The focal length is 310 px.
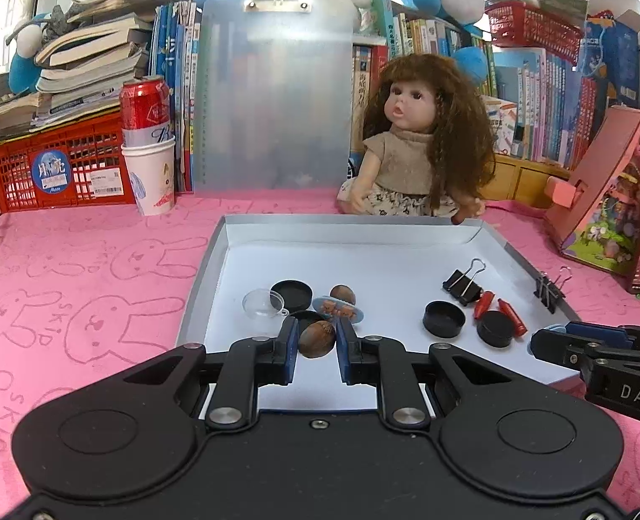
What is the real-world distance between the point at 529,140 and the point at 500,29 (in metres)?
0.25

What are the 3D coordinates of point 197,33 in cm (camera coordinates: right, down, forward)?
(-17.5, -32.0, 33.4)

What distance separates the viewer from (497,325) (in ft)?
0.73

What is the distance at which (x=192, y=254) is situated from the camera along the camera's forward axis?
0.30 m

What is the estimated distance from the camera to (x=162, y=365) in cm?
8.2

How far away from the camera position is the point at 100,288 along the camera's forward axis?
0.796ft

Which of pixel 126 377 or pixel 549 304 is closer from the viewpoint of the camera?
pixel 126 377

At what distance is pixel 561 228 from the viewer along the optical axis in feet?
1.17

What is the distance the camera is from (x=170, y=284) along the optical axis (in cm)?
26.1

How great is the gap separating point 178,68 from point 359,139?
286mm

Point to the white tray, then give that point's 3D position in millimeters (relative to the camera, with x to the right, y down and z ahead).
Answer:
(363, 253), at (44, -6, 320)

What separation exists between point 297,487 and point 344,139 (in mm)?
447

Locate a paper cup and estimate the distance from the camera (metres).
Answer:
[151, 178], 0.353 metres

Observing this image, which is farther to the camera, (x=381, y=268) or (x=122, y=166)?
(x=122, y=166)

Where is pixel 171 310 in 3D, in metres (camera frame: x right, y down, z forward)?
(-0.121, 0.042, 0.233)

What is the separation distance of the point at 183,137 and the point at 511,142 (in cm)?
54.4

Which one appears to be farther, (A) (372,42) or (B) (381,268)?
(A) (372,42)

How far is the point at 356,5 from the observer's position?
38.2 cm

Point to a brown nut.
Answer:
(317, 339)

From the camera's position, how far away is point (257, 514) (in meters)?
0.04
